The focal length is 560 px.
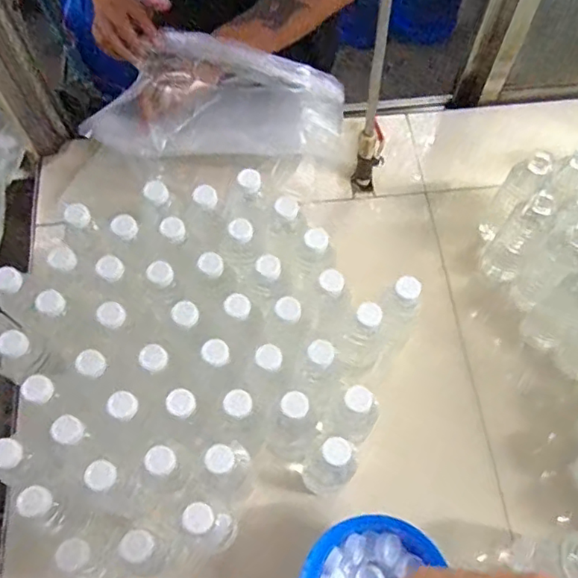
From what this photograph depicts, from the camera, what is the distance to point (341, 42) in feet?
3.995

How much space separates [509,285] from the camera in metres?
0.800

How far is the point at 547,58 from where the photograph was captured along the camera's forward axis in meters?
0.910

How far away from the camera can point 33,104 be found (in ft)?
2.812

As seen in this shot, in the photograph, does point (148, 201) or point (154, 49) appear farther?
point (154, 49)

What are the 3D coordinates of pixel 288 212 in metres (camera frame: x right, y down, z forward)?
(-0.001, -0.089, 0.649)

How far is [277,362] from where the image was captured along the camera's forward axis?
1.875ft

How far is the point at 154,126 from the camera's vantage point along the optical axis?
2.724 feet

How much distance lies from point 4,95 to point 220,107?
305 mm

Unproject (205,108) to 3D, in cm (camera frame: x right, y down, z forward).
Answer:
(-12.6, -27.2, 84.9)

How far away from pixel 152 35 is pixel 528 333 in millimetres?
705

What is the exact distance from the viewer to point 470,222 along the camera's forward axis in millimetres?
853

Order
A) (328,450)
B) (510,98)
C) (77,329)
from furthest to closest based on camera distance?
1. (510,98)
2. (77,329)
3. (328,450)

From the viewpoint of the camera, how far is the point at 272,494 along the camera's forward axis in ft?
2.215

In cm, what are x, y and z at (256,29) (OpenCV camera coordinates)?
(-4.9, -39.5, 86.0)

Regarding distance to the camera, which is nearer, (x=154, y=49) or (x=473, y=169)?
(x=154, y=49)

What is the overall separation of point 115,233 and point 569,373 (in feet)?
2.012

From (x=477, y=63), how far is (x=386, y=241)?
0.349m

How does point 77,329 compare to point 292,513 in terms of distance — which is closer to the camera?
point 77,329

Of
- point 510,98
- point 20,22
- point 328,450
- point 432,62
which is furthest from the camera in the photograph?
point 432,62

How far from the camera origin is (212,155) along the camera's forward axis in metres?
0.867

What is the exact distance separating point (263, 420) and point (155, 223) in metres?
0.261

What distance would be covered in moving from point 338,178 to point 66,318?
18.50 inches
